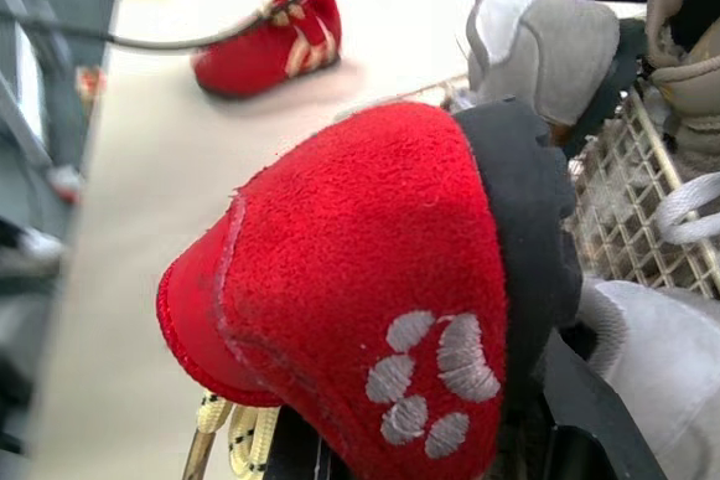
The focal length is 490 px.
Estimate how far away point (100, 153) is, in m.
0.406
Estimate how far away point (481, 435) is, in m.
0.063
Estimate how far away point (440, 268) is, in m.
0.052
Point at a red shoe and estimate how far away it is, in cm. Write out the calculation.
Position in the image: (299, 42)
Endpoints: (198, 79), (339, 22)
Span in pixels = √((339 − 198)² + (79 − 22)²) = 152 px
Real span ≈ 14.8 cm
Depth = focal length × real span / span in pixels = 490 × 14.8 / 152 = 47.7 cm
